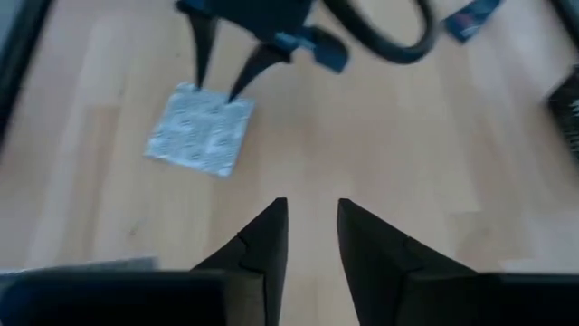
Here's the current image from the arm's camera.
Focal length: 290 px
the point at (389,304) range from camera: 6.6 centimetres
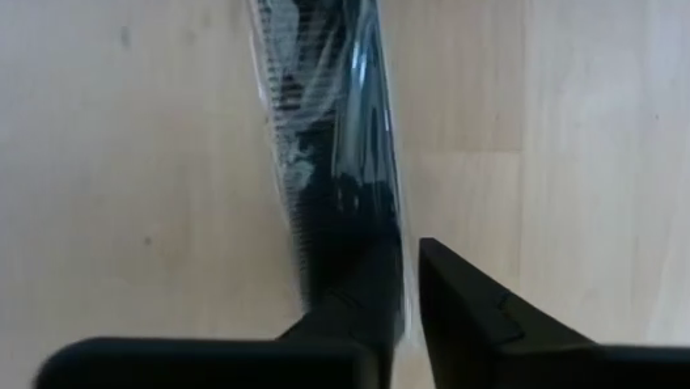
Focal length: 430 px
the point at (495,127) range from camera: 12.3 centimetres
